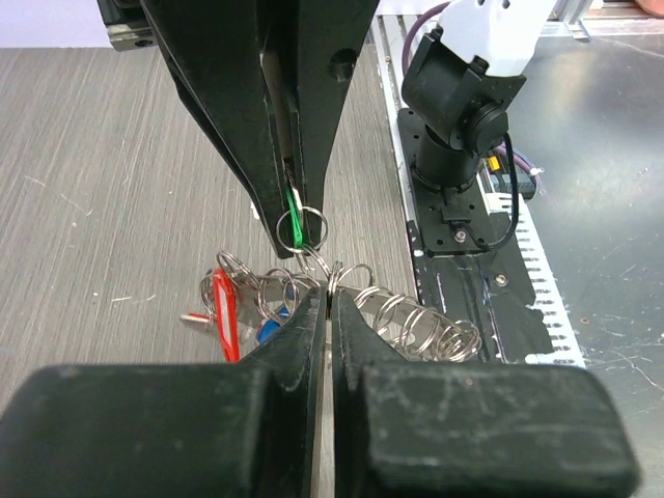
the surface at (x=277, y=125) depth estimate (centimetres)	12.6
the surface at (x=91, y=264) distance to camera (centimetres)	38.0
the surface at (x=519, y=166) / the surface at (x=91, y=264) distance (centimetres)	45.2
d(the surface at (x=578, y=353), the surface at (x=277, y=125)) (centimetres)	33.7
the surface at (x=138, y=429) depth (from camera) (centimetres)	3.1
the surface at (x=578, y=353) distance from viewpoint (centimetres)	34.2
less depth (the surface at (x=519, y=166) vs the surface at (x=17, y=317))	surface at (x=17, y=317)
